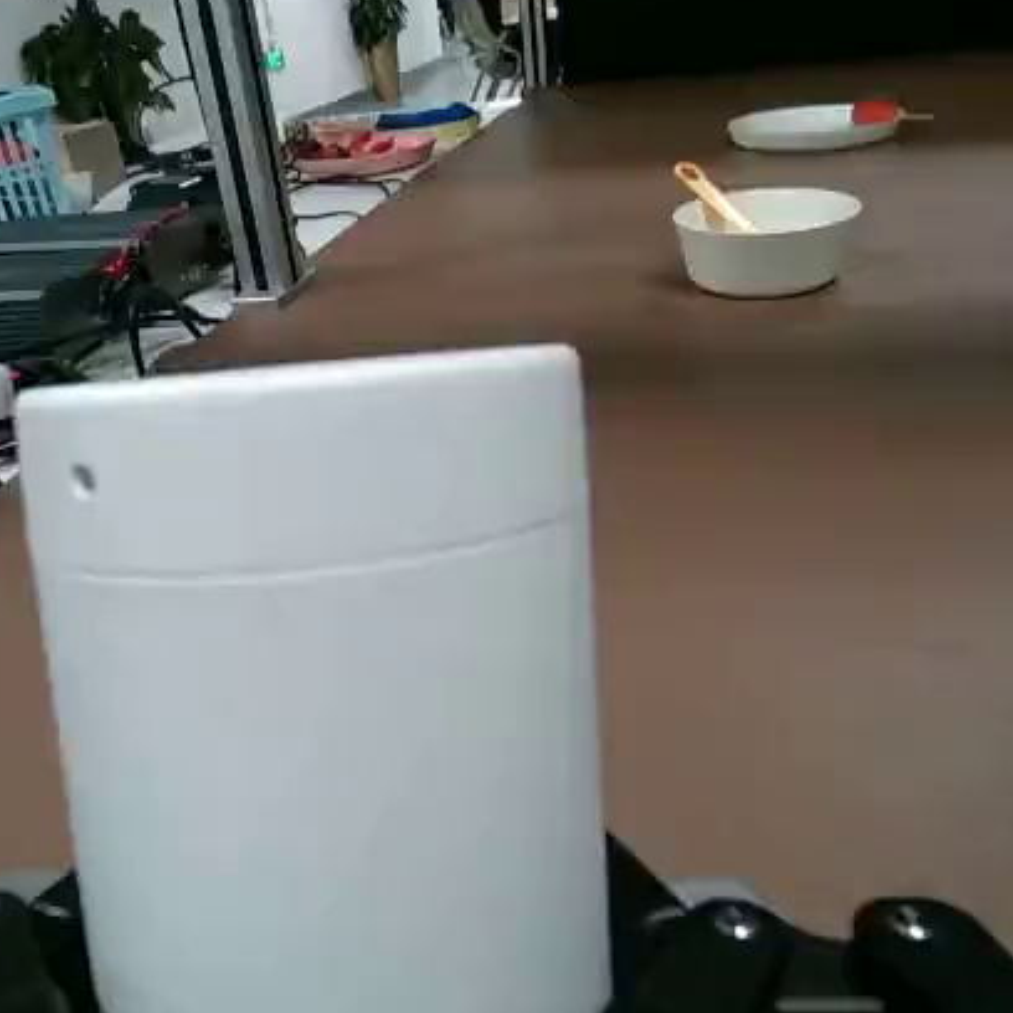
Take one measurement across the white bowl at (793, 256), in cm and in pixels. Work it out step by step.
Actual size: about 10.3 cm
Edges: (681, 243), (847, 243)
Size in pixels = 847 - 681 = 166 px
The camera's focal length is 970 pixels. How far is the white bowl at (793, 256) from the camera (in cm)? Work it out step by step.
Distance = focal length * actual size / size in pixels = 970 * 10.3 / 166 = 60.2 cm
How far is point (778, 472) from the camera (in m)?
0.420
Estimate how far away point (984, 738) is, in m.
0.271
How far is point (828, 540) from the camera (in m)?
0.370
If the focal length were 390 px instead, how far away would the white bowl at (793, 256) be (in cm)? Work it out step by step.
Distance = focal length * actual size / size in pixels = 390 * 10.3 / 166 = 24.2 cm
